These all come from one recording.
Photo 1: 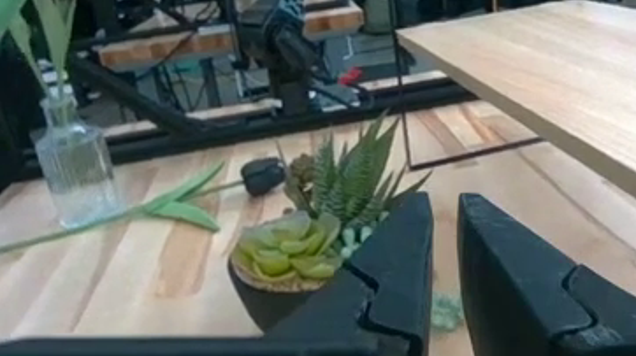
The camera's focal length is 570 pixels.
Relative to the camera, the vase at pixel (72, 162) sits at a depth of 60.0 cm.
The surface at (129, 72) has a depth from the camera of 170.4 cm.
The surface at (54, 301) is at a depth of 49.3 cm.
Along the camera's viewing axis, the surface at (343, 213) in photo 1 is 35.9 cm out.
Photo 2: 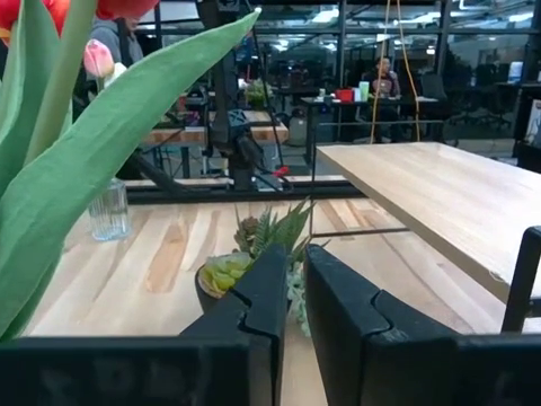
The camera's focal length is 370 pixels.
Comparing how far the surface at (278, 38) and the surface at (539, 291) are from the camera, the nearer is the surface at (539, 291).
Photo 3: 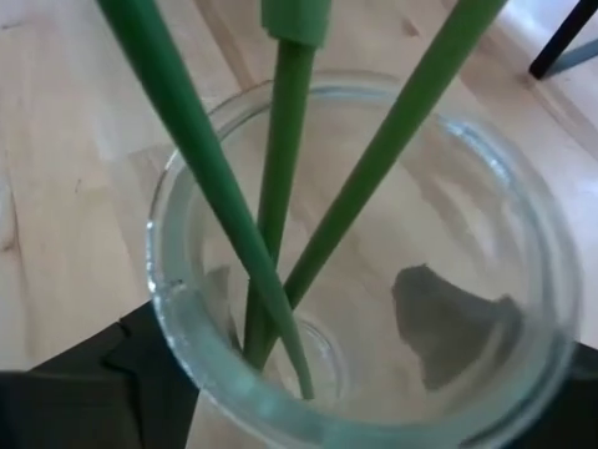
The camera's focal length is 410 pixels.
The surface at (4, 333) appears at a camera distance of 18.3 cm.
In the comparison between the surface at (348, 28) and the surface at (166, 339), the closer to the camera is the surface at (166, 339).
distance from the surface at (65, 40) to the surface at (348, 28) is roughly 18.7 cm
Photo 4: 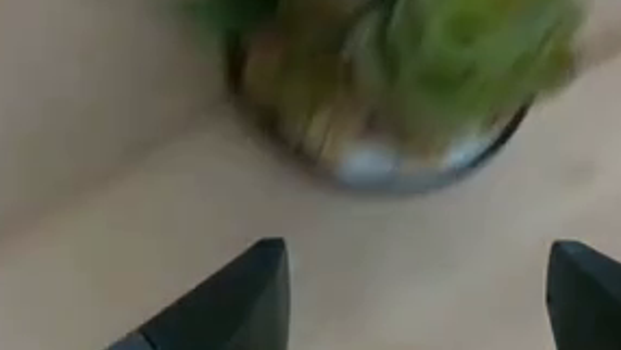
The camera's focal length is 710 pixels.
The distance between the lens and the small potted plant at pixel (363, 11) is 18.8 cm.
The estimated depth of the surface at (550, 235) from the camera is 29.0 cm.
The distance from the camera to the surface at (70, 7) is 26.1 cm.
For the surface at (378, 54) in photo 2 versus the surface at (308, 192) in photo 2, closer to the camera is the surface at (308, 192) in photo 2.
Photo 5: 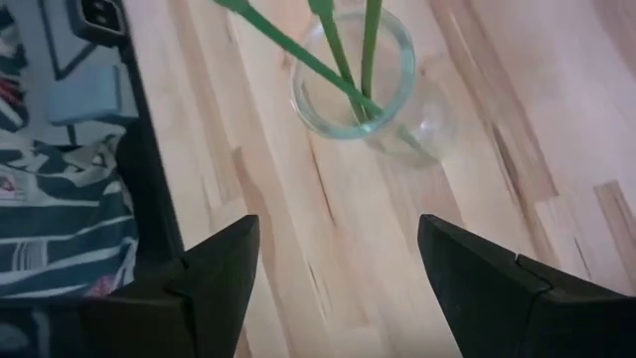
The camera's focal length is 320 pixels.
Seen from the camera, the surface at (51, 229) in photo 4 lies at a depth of 25.5 cm.
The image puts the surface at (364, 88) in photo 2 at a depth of 349.3 cm.
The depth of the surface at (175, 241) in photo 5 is 38.2 cm.
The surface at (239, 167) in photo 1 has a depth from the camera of 68.7 cm.
